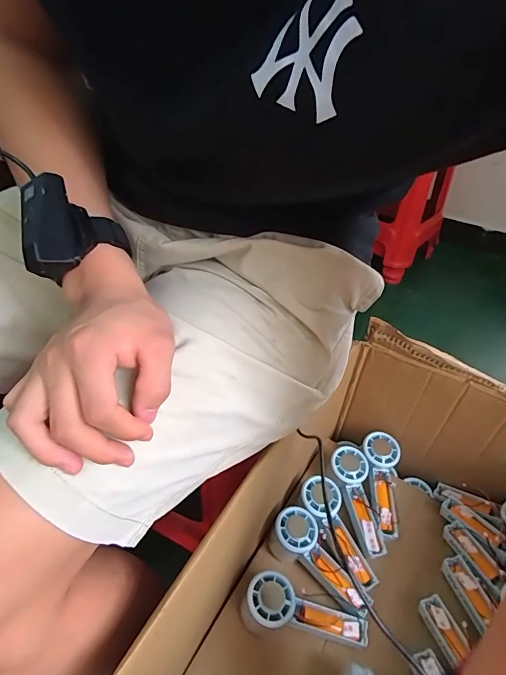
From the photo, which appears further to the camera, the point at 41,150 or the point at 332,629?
the point at 332,629

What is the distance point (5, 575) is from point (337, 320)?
0.325 metres

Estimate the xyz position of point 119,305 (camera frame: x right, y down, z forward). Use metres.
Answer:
(-0.093, -0.023, 0.275)

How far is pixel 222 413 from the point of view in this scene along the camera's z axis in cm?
32.5

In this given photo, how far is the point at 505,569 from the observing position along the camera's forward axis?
0.516 m

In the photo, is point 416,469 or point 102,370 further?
point 416,469

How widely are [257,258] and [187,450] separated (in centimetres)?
16.8

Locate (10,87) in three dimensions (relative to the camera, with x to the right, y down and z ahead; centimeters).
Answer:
(-18.6, -19.2, 30.3)

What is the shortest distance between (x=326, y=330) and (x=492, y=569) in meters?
0.427

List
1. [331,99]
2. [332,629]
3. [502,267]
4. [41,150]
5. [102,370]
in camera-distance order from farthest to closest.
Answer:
[502,267]
[332,629]
[41,150]
[102,370]
[331,99]

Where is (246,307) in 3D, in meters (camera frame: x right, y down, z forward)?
(-0.006, -0.026, 0.339)

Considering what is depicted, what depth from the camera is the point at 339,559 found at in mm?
514

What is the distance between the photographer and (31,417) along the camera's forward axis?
249mm

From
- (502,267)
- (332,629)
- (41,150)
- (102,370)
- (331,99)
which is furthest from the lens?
(502,267)

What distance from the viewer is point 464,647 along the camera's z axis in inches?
18.03

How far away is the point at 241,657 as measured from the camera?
47.4 centimetres

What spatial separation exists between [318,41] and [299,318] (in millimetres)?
217

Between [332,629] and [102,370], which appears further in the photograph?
[332,629]

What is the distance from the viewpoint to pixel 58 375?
247mm

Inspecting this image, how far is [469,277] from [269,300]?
184.2 cm

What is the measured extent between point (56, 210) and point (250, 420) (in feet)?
0.730

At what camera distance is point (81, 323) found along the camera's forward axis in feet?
0.856

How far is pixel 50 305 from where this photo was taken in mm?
420
